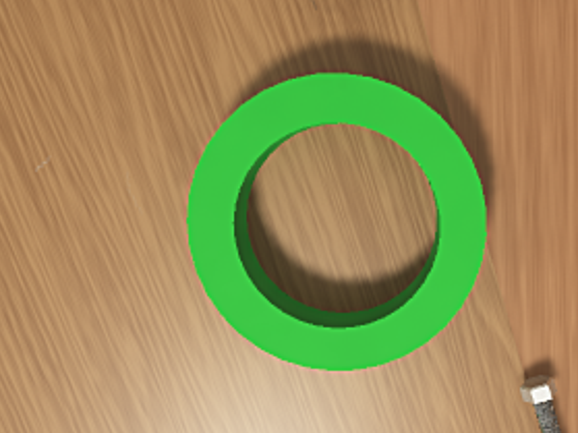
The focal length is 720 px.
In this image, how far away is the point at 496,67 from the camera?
0.27 meters

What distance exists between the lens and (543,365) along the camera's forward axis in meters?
0.28

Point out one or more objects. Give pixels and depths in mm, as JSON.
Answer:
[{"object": "bolt", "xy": [547, 423], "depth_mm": 276}]

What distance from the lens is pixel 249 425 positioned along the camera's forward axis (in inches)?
11.99

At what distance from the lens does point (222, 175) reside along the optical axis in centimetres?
26.9

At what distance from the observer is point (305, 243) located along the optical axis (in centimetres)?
29.2

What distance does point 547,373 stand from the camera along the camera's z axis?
0.28 m
